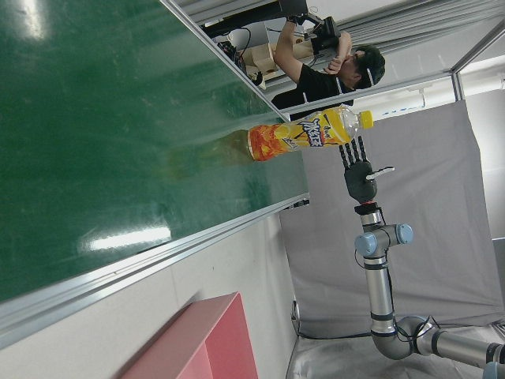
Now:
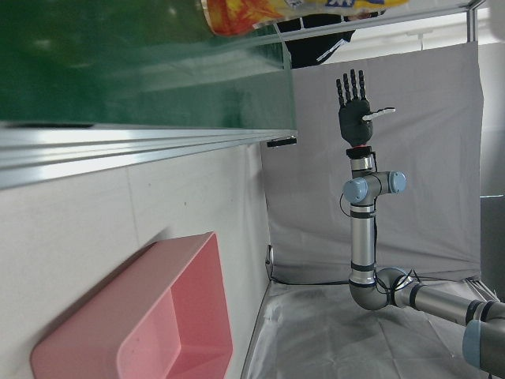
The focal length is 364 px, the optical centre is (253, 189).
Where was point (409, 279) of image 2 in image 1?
[429, 325]
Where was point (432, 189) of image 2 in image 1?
[444, 237]
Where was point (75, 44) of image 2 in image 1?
[160, 205]
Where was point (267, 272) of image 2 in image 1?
[294, 327]
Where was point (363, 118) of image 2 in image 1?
[366, 178]
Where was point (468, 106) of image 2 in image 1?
[466, 157]
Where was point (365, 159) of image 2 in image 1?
[373, 214]
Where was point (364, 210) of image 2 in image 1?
[377, 262]
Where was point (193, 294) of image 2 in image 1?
[224, 347]
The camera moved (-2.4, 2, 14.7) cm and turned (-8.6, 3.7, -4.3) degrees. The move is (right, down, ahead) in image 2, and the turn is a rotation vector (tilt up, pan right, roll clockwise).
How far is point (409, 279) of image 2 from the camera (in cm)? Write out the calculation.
Same point in image 1: (429, 325)
Lens distortion: small
With the camera's turn undone = (429, 325) rotated by (8.6, -3.7, 4.3) degrees = (386, 274)
Disparity in x = 386 - 409 = -23 px
Pixels from centre = 386 - 253 = 133 px
Depth = (focal length * move right - pixels from centre * move ahead) / disparity = (364 * (-2.4) - 133 * 14.7) / (-23) = (-873.6 - 1955.1) / (-23) = -2828.7 / (-23) = 123.0 cm
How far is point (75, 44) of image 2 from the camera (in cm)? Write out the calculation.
Same point in image 1: (160, 205)
Lens distortion: small
With the camera's turn undone = (160, 205) rotated by (8.6, -3.7, 4.3) degrees = (135, 142)
Disparity in y = 142 - 44 = 98 px
Pixels from centre = 142 - 189 = -47 px
Depth = (focal length * move down - pixels from centre * move ahead) / disparity = (364 * 2 - (-47) * 14.7) / 98 = (728 - (-690.9)) / 98 = 1418.9 / 98 = 14.5 cm
